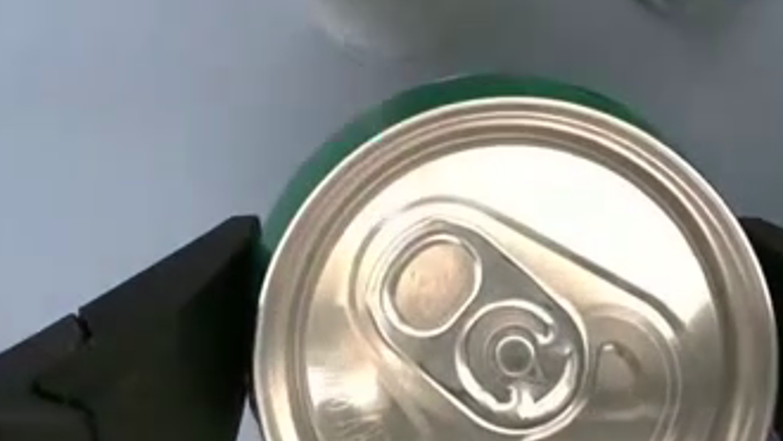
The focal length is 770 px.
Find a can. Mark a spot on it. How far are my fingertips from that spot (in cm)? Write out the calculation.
Where the fingertips would meet: pixel (498, 254), depth ≈ 11.0 cm
Can: pixel (518, 354), depth ≈ 9.3 cm
Ahead = object depth - fingertip depth = 9.3 - 11.0 = -1.7 cm
Right of the fingertips ≈ 0.1 cm
Down from the fingertips ≈ 0.9 cm
Distance = √(ahead² + right² + down²) = √((-1.7)² + 0.1² + 0.9²) = 1.9 cm
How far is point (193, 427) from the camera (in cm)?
7.9
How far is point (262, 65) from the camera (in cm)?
22.7
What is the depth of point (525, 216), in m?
0.096
